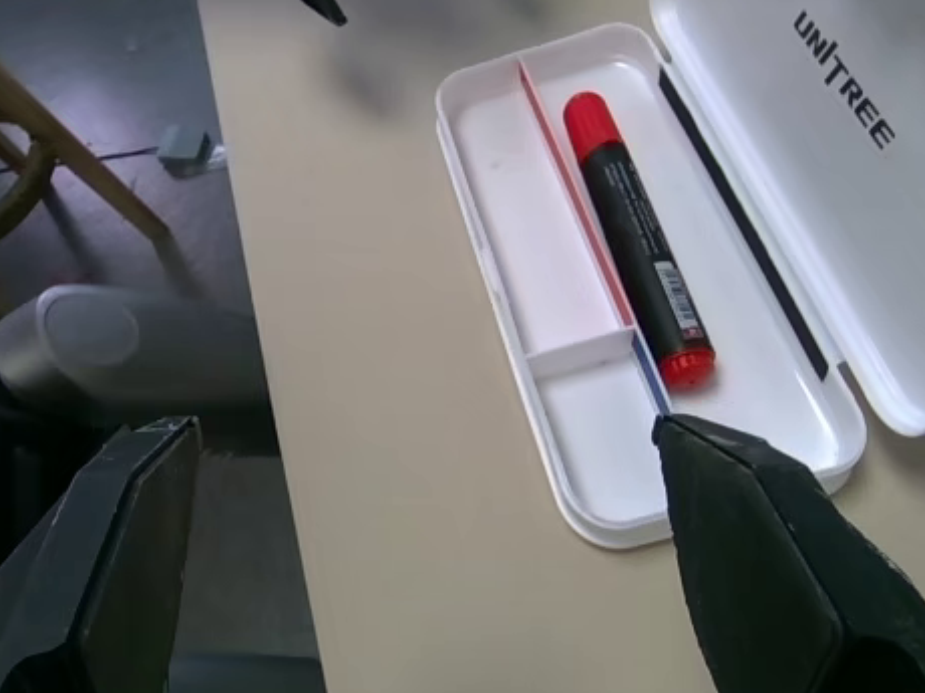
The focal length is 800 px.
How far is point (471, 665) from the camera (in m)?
0.229
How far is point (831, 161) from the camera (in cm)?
22.5
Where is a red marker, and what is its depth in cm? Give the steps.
Position in the image: (644, 238)
Edges: (612, 254), (661, 232)
Span in pixels = sqrt((661 - 612)^2 + (254 - 232)^2) = 54 px
Actual span: about 1.7 cm
Distance = focal length * actual span / span in pixels = 800 * 1.7 / 54 = 25.2 cm
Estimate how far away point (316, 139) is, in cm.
34.2
